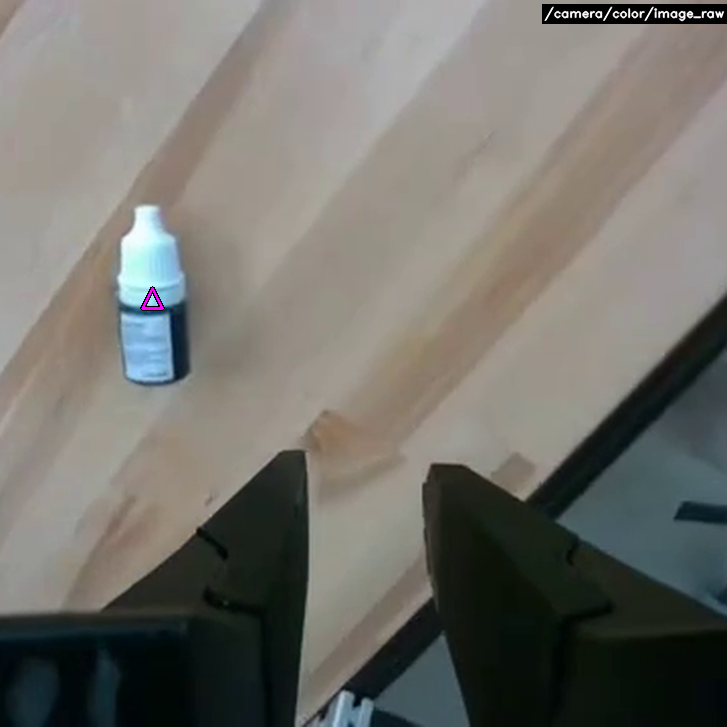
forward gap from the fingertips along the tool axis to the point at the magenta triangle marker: 71mm
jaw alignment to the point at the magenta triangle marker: 53mm to the left; 14mm up
